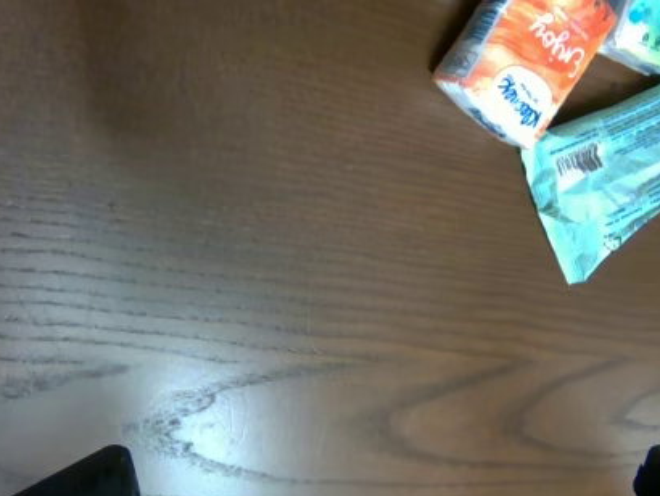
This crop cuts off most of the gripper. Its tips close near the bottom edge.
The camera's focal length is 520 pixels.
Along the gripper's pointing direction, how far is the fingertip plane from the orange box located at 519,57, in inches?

roughly 6.6in

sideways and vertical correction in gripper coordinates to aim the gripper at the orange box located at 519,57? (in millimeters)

58mm right and 64mm up

